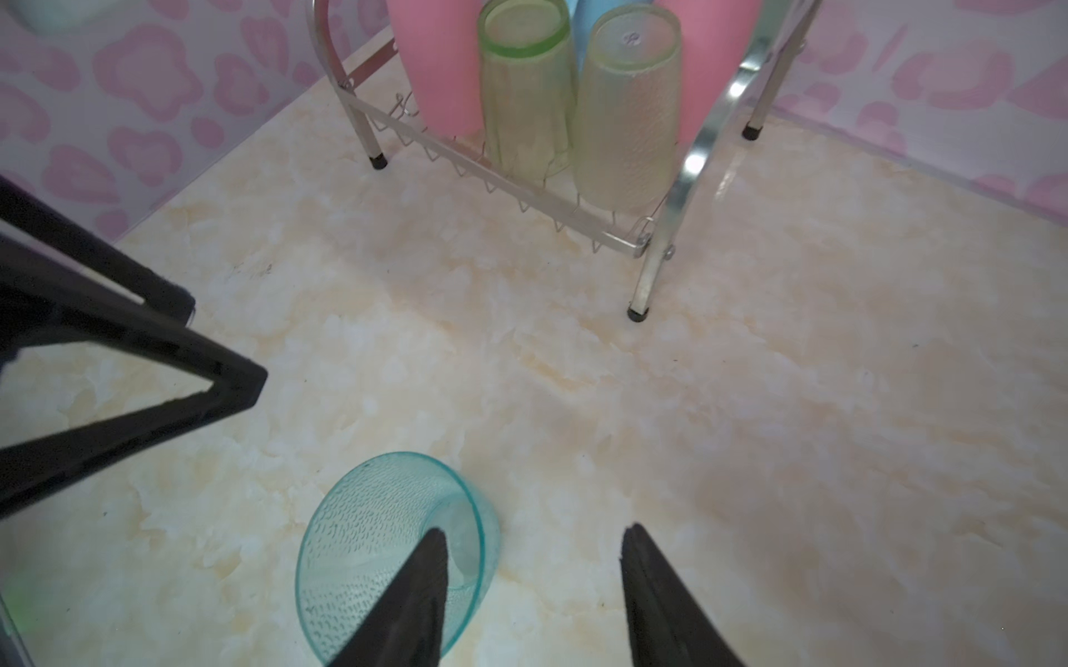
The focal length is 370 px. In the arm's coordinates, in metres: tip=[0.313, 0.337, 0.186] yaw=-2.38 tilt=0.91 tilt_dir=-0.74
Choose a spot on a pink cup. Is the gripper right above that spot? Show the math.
Pink cup: pixel (435, 26)
Spot straight below the gripper: (550, 534)
Error right in the image: about -0.067 m
Error up in the image: about 0.304 m
Image right, in the arm's axes = (cos(yaw), sin(yaw)) = (cos(-2.38), sin(-2.38)) = (-0.724, -0.690)
Image up, in the arm's axes = (-sin(yaw), cos(yaw)) = (0.690, -0.724)
Move = error right * image right + error up * image up = -0.067 * (-0.724, -0.690) + 0.304 * (0.690, -0.724) = (0.258, -0.174) m
Goal = tip + move = (0.313, 0.337) + (0.258, -0.174) = (0.571, 0.163) m
Length of the move = sqrt(0.258^2 + (-0.174)^2) = 0.311 m
Lined up (within 0.02 m)? 0.311 >= 0.02, so no
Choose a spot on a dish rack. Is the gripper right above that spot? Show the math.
Dish rack: pixel (617, 237)
Spot straight below the gripper: (550, 534)
Error right in the image: about 0.052 m
Error up in the image: about 0.165 m
Image right, in the arm's axes = (cos(yaw), sin(yaw)) = (cos(-2.38), sin(-2.38)) = (-0.724, -0.690)
Image up, in the arm's axes = (-sin(yaw), cos(yaw)) = (0.690, -0.724)
Move = error right * image right + error up * image up = 0.052 * (-0.724, -0.690) + 0.165 * (0.690, -0.724) = (0.076, -0.155) m
Goal = tip + move = (0.313, 0.337) + (0.076, -0.155) = (0.389, 0.182) m
Length of the move = sqrt(0.076^2 + (-0.155)^2) = 0.173 m
Lined up (within 0.02 m)? 0.173 >= 0.02, so no
